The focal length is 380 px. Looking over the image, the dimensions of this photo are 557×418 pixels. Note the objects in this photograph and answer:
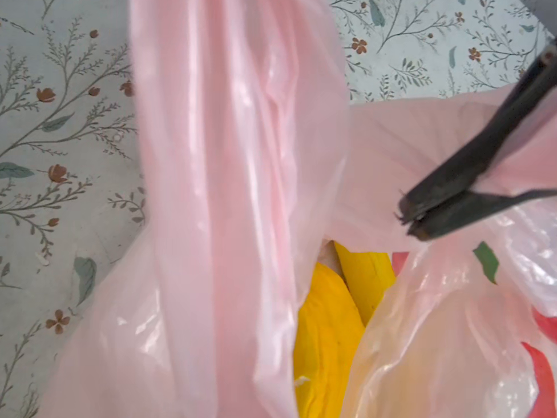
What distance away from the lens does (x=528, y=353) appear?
177 mm

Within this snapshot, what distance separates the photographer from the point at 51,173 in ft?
0.779

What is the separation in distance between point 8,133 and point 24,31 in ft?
0.234

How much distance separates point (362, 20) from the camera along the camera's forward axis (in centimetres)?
37.7

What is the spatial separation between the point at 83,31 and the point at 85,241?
143 mm

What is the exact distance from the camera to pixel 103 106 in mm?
258

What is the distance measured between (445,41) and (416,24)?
0.128ft

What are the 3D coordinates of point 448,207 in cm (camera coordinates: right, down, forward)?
(3.7, -0.1, 8.7)

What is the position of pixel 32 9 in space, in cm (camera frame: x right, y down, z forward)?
(-17.2, -13.1, 25.2)

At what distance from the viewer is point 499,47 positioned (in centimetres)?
46.1

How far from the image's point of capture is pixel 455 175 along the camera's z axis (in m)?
0.084

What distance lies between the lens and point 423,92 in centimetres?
39.0

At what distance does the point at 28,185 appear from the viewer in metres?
0.231

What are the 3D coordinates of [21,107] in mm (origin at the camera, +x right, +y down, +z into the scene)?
(-168, -63, 238)

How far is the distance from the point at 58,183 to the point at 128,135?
0.054m

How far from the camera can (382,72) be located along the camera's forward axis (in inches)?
14.69
